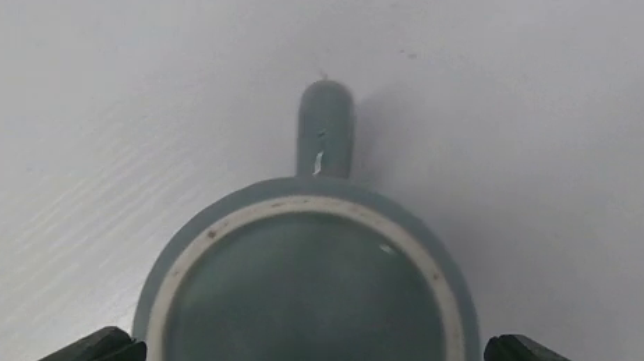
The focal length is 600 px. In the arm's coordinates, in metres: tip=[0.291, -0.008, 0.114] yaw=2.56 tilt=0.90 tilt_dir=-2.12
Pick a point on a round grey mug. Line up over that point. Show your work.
Round grey mug: at (304, 317)
Going straight down, the gripper lands at: (316, 333)
Gap right in the picture ≈ -0.004 m
Gap up in the picture ≈ 0.004 m
Picture right, in the arm's axes = (cos(yaw), sin(yaw)) = (cos(2.56), sin(2.56)) = (-0.836, 0.549)
Picture up, in the arm's axes = (-sin(yaw), cos(yaw)) = (-0.549, -0.836)
Move = gap right × picture right + gap up × picture up = -0.004 × (-0.836, 0.549) + 0.004 × (-0.549, -0.836) = (0.001, -0.006) m
New position = tip + move = (0.291, -0.008) + (0.001, -0.006) = (0.292, -0.014) m
Distance to move = √(0.001² + (-0.006)²) = 0.006 m
Lined up already (within 0.02 m)? 0.006 < 0.02, so yes
